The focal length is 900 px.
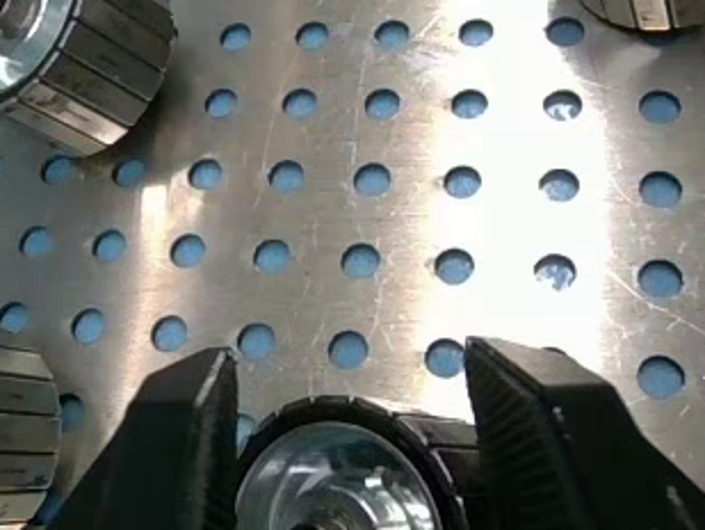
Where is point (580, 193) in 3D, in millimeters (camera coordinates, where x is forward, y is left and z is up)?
(153, -37, 12)

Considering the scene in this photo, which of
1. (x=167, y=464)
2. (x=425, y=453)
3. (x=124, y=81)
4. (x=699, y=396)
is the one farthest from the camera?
(x=124, y=81)

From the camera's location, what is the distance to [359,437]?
0.112 m

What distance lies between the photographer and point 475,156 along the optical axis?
0.159 m

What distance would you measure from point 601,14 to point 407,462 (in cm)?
9.5

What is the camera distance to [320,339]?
151mm

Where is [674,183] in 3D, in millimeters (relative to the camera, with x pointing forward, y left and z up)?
(151, -52, 13)

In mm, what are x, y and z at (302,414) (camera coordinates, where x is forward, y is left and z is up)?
(115, 7, -19)

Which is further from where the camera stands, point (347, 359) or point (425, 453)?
point (347, 359)

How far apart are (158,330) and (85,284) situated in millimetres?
18

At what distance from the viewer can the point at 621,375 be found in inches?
5.49

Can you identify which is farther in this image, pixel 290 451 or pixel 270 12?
pixel 270 12

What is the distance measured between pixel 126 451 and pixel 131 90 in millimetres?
104

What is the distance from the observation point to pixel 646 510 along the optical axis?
2.80 inches

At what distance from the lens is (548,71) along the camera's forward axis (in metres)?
0.163

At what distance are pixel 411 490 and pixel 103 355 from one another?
0.073m

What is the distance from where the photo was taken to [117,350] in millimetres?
158

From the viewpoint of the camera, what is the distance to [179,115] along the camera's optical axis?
0.176m

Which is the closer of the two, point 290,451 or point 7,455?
point 290,451

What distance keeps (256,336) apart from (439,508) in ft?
0.189

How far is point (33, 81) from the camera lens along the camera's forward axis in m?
0.155

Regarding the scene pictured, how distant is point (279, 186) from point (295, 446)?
64 millimetres

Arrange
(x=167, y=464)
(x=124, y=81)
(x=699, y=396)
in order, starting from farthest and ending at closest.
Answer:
(x=124, y=81), (x=699, y=396), (x=167, y=464)
